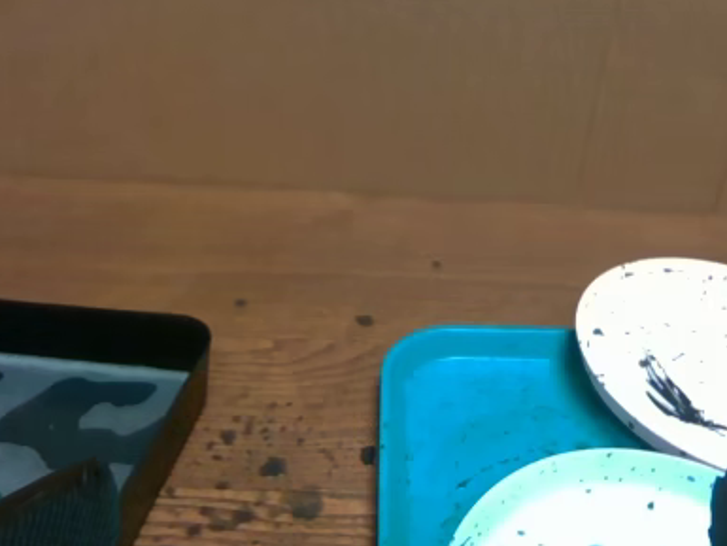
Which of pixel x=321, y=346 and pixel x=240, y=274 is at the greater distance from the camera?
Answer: Pixel x=240, y=274.
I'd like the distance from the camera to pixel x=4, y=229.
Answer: 21.0 in.
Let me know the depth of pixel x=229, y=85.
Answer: 22.3 in.
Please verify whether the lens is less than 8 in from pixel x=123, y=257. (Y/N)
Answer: N.
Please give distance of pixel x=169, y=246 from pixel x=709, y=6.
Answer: 19.5 in.
